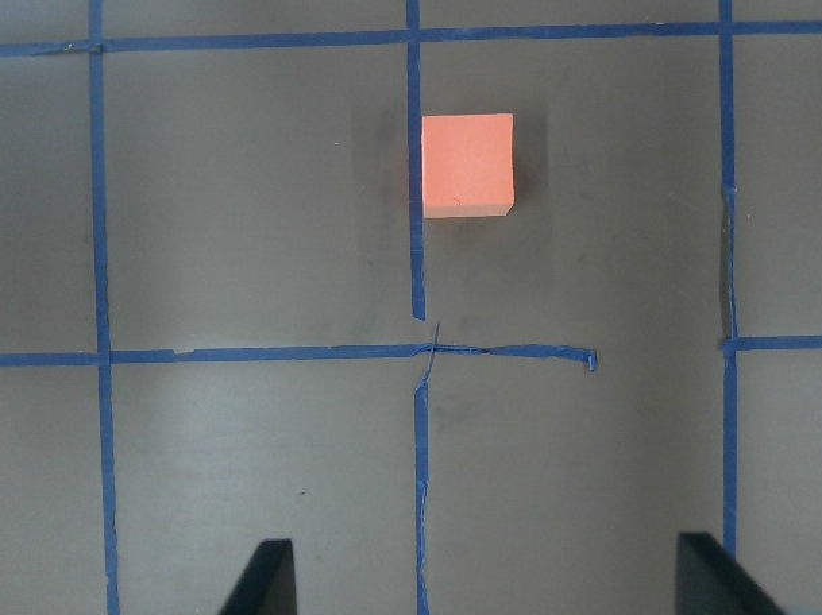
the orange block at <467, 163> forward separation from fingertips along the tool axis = 276 mm
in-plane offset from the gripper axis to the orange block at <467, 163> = right: 8 mm; up: 139 mm
